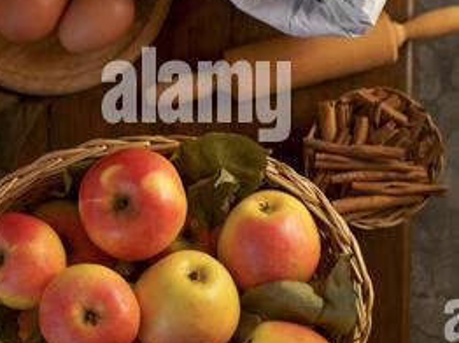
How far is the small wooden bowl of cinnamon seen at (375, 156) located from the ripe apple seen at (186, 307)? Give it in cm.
approx. 25.7 cm

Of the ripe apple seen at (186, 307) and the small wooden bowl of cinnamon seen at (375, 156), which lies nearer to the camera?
the ripe apple

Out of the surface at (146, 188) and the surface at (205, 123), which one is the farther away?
the surface at (205, 123)

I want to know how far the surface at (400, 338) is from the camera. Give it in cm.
approx. 128.7 cm

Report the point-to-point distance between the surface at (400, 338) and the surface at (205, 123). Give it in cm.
approx. 22.0 cm

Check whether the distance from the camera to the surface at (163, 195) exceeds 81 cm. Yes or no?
yes

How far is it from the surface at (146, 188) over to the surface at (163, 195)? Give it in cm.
approx. 1.2 cm

